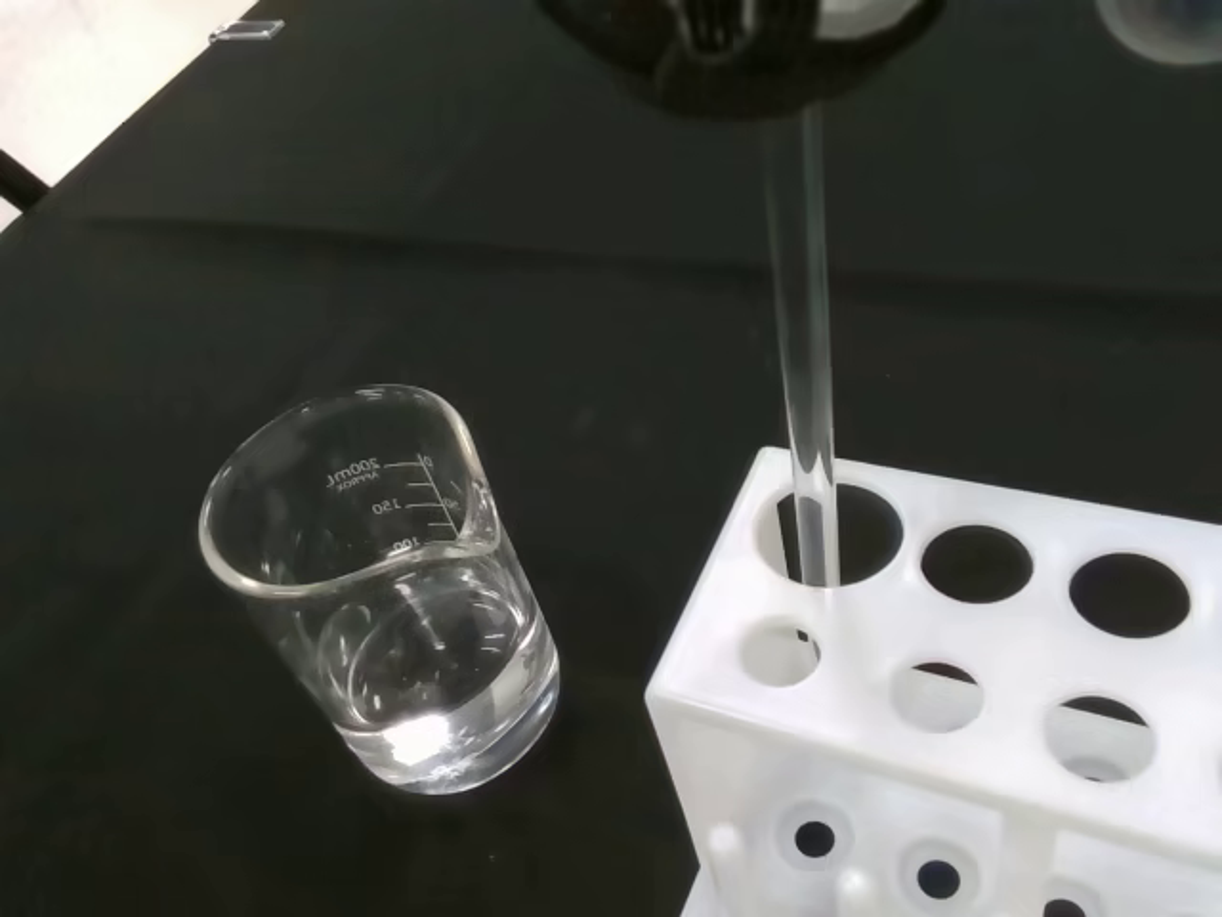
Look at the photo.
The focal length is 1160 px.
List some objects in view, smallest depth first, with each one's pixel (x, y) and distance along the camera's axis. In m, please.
- white test tube rack: [884, 744]; 0.214 m
- clear glass beaker: [361, 532]; 0.329 m
- clear plastic piece: [233, 31]; 0.716 m

